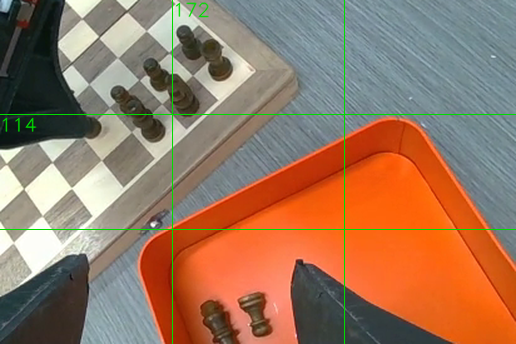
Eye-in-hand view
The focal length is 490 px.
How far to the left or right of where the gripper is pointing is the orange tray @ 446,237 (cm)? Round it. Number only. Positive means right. 16
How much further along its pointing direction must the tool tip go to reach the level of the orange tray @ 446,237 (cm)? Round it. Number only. 10
